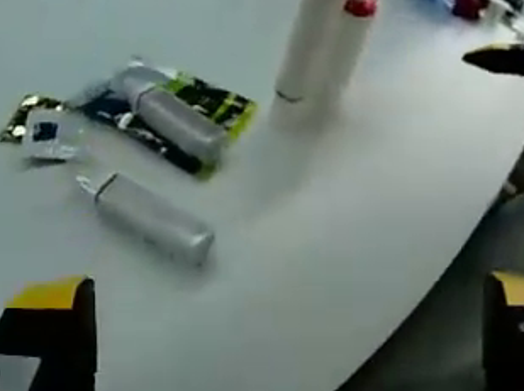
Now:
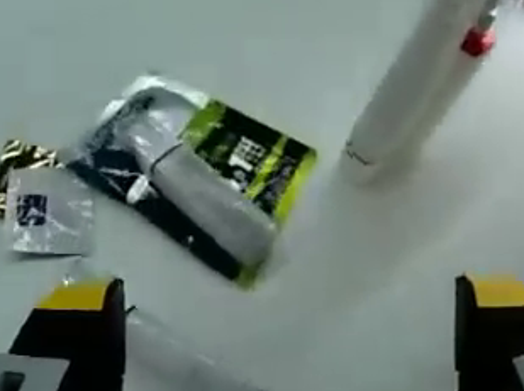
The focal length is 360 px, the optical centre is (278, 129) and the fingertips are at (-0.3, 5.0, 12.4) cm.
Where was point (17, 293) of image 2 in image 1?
[28, 191]
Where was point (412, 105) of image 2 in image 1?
[316, 46]
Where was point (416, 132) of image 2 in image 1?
[331, 81]
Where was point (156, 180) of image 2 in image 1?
[140, 111]
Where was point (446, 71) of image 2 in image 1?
[338, 27]
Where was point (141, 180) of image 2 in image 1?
[129, 115]
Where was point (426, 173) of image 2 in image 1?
[348, 118]
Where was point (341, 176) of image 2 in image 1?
[276, 117]
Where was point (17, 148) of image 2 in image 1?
[34, 99]
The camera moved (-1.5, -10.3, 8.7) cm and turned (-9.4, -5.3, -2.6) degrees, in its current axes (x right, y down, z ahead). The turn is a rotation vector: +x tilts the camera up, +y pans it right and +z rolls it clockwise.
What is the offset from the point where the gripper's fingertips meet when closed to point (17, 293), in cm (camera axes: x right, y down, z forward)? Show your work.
Same point in image 1: (28, 191)
Lens distortion: too large to triangulate
Depth ≈ 16.0 cm
Right of the camera ≈ -16.1 cm
Down from the camera ≈ 10.1 cm
Offset = (right, down, depth) − fingertips = (-16.1, 10.1, 16.0) − (-0.3, 5.0, 12.4) = (-15.8, 5.1, 3.6) cm
Between the fingers? no
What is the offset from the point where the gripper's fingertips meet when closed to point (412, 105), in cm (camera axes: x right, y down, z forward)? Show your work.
Same point in image 1: (316, 46)
Lens distortion: small
Corrected for the turn = (316, 46) rotated by (9.4, 5.3, 2.6) degrees = (359, -18)
Parallax in y = -18 − 105 = -123 px
Pixels from centre = -18 − 129 = -147 px
Depth = (focal length × move down − pixels from centre × move ahead) ÷ parallax = (360 × (-10.3) − (-147) × 8.7) ÷ (-123) = (-3708 − (-1278.9)) ÷ (-123) = -2429.1 ÷ (-123) = 19.7 cm
Right of the camera ≈ 7.8 cm
Down from the camera ≈ -1.4 cm
Offset = (right, down, depth) − fingertips = (7.8, -1.4, 19.7) − (-0.3, 5.0, 12.4) = (8.1, -6.4, 7.3) cm
Between the fingers? no
